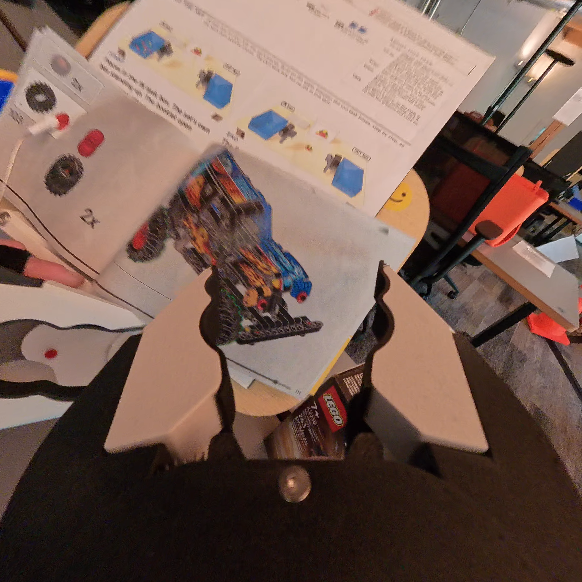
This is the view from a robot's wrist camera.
**What's the z-distance of the surface at [561, 240] from the camera?**
275.8cm

**Work out how far the surface at [270, 3] is from the surface at [337, 356].**
32.5cm

**Checking: how far is the surface at [270, 3] from my camera right now?**
25.7cm

**Which of the two, the surface at [327, 253] or the surface at [501, 226], is further from the camera?**
the surface at [501, 226]

